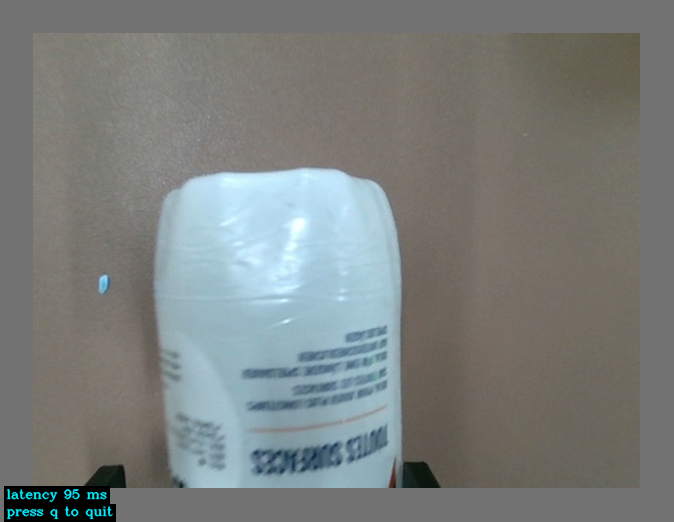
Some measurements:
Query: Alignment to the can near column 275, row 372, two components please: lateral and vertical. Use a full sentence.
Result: The horizontal and vertical correction to target the can near column 275, row 372 is 0.005 m right and 0.047 m up.
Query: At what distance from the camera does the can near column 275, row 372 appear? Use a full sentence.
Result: The can near column 275, row 372 is at a depth of 0.118 m.
